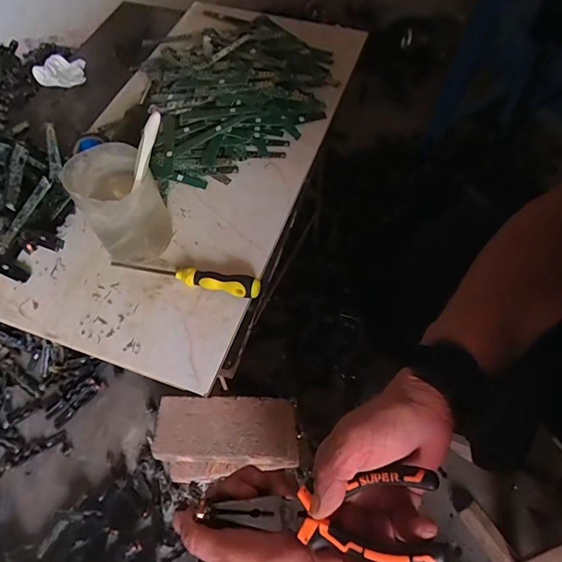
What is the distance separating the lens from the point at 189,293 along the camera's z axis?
45.0 centimetres

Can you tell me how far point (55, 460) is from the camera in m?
0.783

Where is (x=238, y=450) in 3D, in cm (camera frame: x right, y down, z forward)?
(-7.0, 27.6, 70.1)

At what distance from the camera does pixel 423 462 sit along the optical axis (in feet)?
0.957

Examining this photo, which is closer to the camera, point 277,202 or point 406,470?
point 406,470

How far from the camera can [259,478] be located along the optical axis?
340 millimetres

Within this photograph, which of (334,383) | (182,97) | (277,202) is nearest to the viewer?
(277,202)

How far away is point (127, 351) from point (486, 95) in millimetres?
748

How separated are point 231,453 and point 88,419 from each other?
31.0 centimetres

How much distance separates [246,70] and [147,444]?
65.8 cm

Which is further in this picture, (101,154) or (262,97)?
(262,97)

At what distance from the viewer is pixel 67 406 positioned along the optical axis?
2.732 ft

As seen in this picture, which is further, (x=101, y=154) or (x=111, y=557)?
(x=111, y=557)

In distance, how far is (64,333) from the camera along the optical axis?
429mm

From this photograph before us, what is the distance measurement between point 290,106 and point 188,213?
0.200 m

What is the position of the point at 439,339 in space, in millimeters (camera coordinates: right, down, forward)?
(118, 43, 320)

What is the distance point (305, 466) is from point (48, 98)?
72.5 cm

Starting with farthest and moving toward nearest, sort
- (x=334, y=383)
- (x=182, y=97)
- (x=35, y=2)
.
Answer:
(x=35, y=2) > (x=334, y=383) > (x=182, y=97)

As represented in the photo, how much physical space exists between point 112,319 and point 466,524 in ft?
2.104

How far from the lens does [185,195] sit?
526mm

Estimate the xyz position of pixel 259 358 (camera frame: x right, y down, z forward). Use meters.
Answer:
(-0.044, 0.155, 0.863)

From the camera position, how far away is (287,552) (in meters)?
0.290

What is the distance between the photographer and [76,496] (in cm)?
75.2
